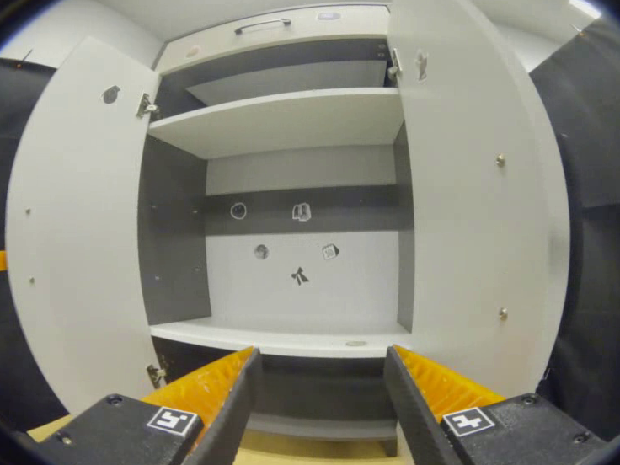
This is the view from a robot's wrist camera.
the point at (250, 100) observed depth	38.7 centimetres.
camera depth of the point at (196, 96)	55.4 centimetres.
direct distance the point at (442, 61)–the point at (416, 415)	27.3 centimetres.
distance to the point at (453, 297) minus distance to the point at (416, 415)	12.4 centimetres.
